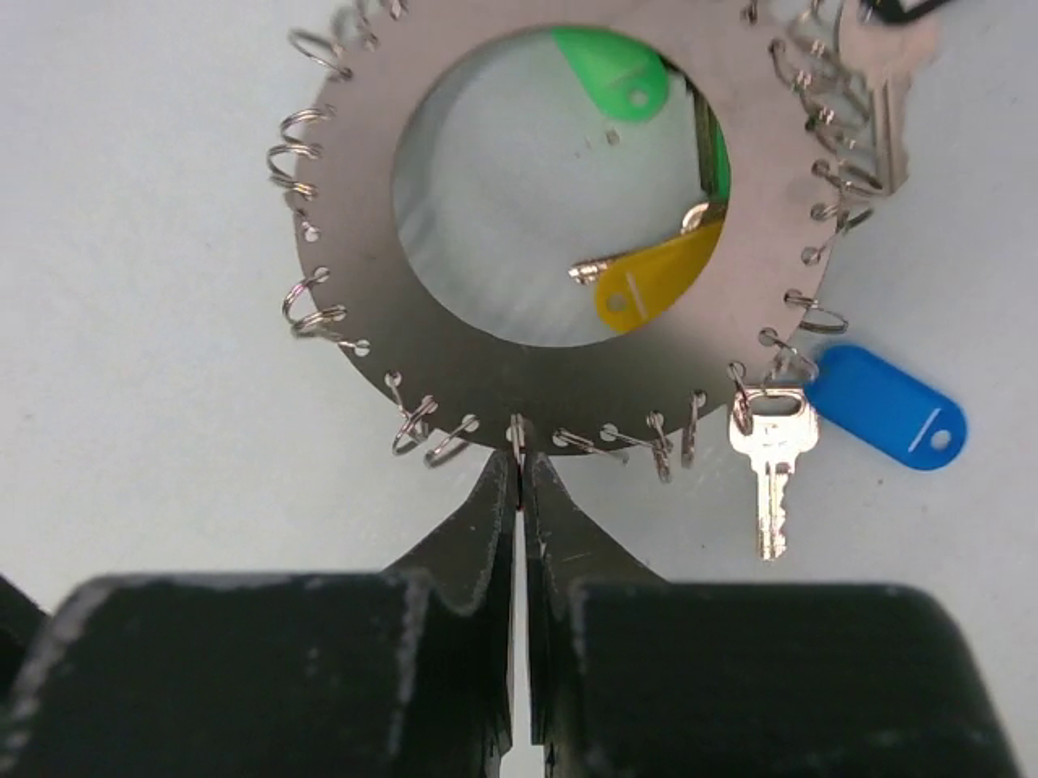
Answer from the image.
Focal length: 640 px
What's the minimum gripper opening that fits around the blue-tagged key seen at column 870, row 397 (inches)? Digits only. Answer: 0.9
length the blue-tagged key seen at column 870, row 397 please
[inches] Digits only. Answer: 1.8
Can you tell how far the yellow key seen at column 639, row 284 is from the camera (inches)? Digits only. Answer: 7.2
